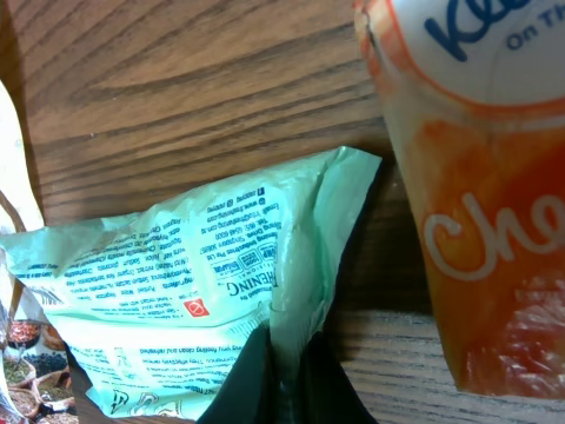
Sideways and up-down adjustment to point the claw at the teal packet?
0.039 m left, then 0.007 m up
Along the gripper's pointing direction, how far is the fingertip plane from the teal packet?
0.018 m
